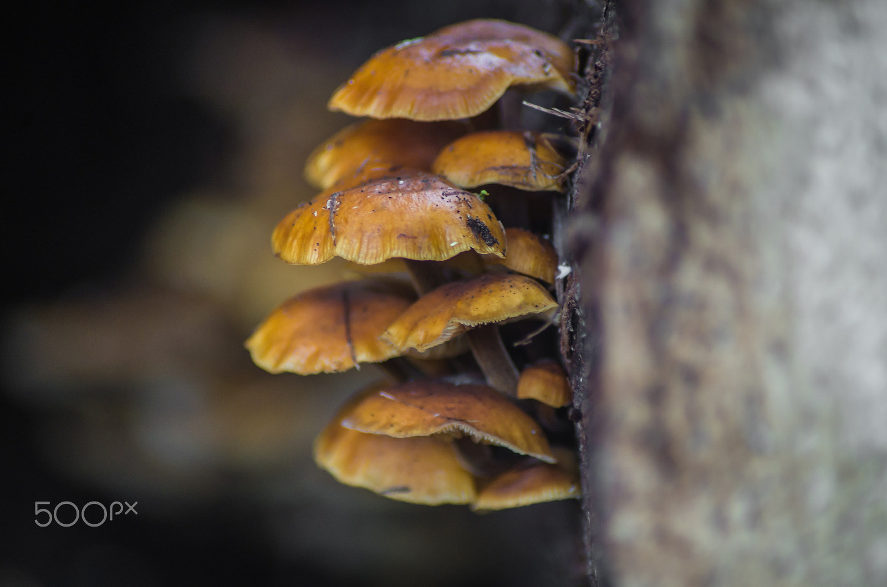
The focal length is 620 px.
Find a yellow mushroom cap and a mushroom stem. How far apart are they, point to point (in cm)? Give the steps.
Yellow mushroom cap: pixel (452, 75), depth ≈ 10.1 cm
Mushroom stem: pixel (493, 358), depth ≈ 10.6 cm
Gap in the image plane ≈ 4.7 cm
Depth gap = 10.6 − 10.1 = 0.5 cm
Total distance = √(gap in the image plane² + depth gap²) = √(4.7² + 0.5²) = 4.7 cm
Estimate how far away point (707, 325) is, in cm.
7.4
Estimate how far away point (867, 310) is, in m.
0.078
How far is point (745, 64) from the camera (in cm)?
7.6
